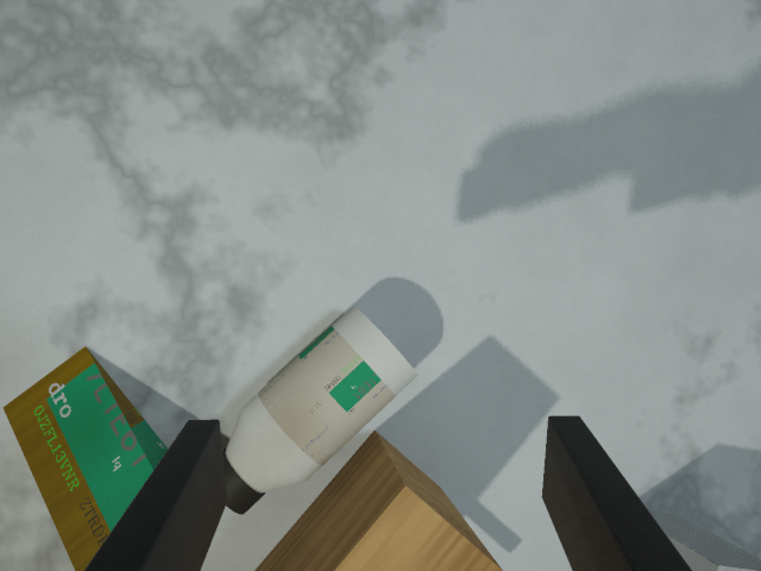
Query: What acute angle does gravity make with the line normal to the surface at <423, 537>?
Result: 0°
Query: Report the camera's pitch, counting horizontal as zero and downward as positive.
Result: 83°
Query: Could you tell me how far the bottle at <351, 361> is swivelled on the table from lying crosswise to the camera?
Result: 42°
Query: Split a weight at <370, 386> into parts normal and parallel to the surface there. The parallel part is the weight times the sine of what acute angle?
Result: 20°
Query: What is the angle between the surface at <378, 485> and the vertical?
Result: 0°
